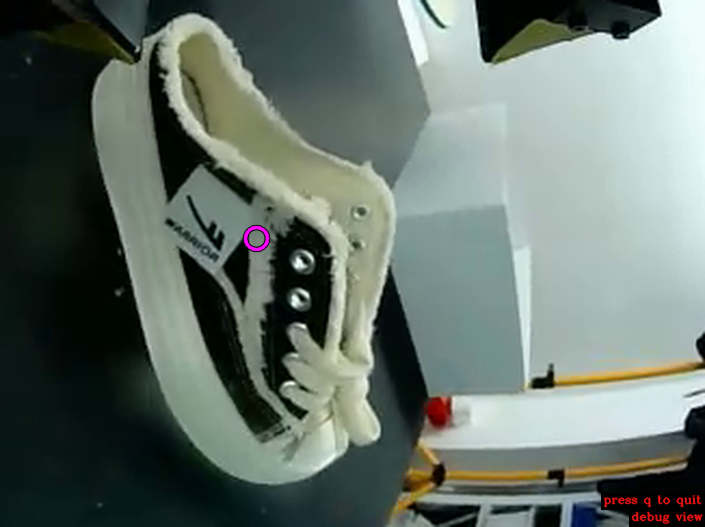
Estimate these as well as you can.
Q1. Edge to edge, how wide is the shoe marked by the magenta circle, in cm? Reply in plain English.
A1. Roughly 13.6 cm.

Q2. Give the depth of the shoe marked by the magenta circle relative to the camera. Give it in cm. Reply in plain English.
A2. Its depth is about 18.3 cm.

